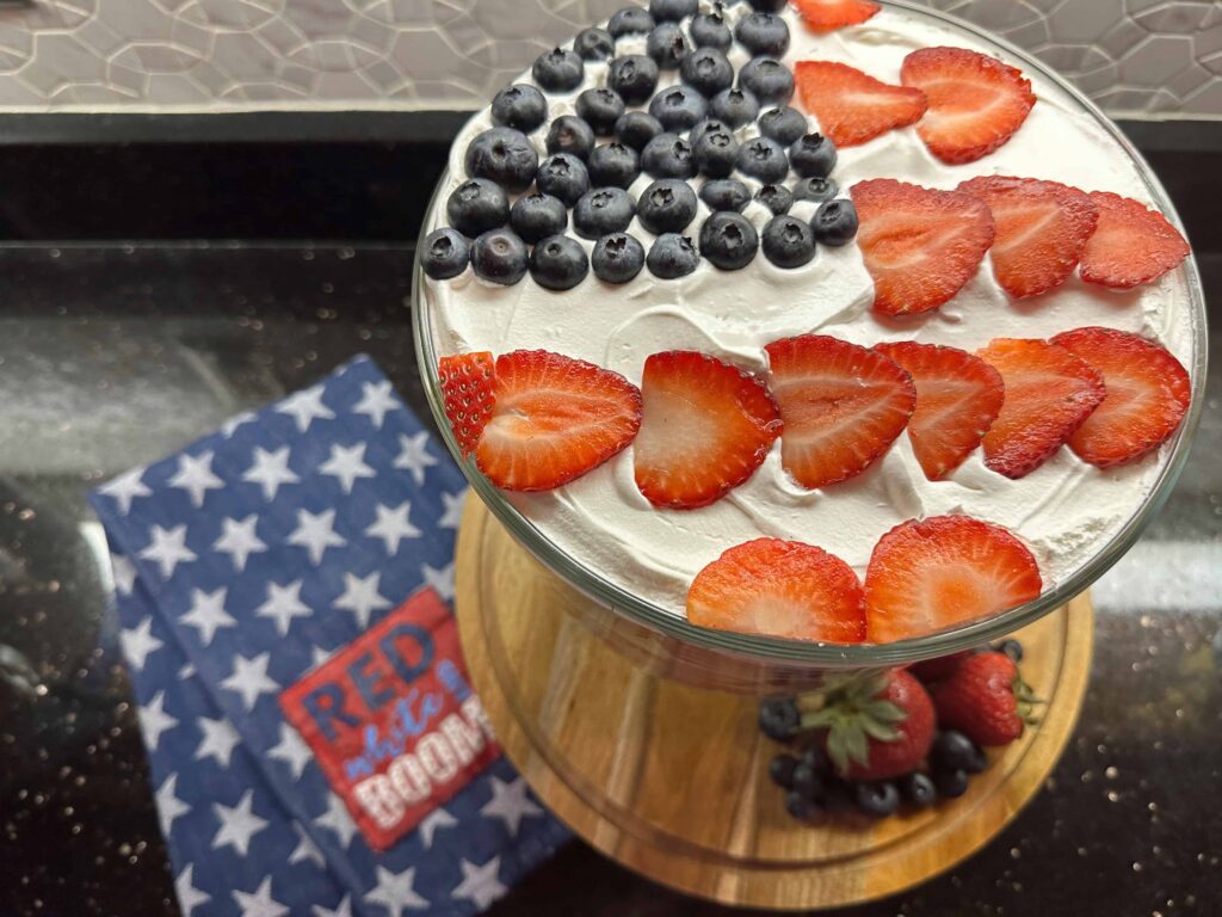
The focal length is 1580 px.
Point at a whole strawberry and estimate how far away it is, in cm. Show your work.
Position in the image: (876, 725)
Edges: (824, 740), (932, 712)
Size in pixels = √((932 − 824)² + (740 − 712)²) = 112 px
Actual size ≈ 4.0 cm
Depth = focal length × actual size ÷ size in pixels = 1580 × 4.0 ÷ 112 = 56.4 cm
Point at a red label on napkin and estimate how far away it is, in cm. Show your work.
Position in the image: (395, 719)
Edges: (380, 849), (414, 595)
Size in pixels = √((414 − 380)² + (849 − 595)²) = 256 px
Actual size ≈ 10.3 cm
Depth = focal length × actual size ÷ size in pixels = 1580 × 10.3 ÷ 256 = 63.6 cm
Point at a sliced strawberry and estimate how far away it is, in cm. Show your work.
Position in the image: (779, 594)
Edges: (692, 584), (861, 601)
Size in pixels = √((861 − 692)² + (601 − 584)²) = 170 px
Actual size ≈ 4.9 cm
Depth = focal length × actual size ÷ size in pixels = 1580 × 4.9 ÷ 170 = 45.5 cm
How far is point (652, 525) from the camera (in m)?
0.462
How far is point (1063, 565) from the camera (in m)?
0.461
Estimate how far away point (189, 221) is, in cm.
72.6
